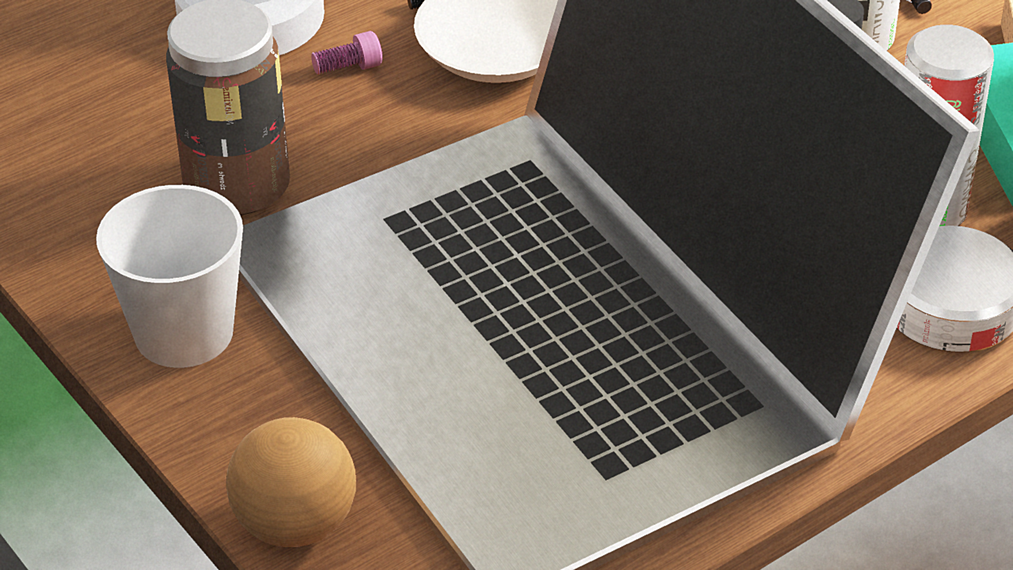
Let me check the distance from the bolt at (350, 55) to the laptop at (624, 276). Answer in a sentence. My estimate is 0.29 meters.
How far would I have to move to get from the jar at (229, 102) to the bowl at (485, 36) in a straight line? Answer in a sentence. It comes to 0.26 meters.
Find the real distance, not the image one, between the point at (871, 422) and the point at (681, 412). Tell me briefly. About 0.11 meters apart.
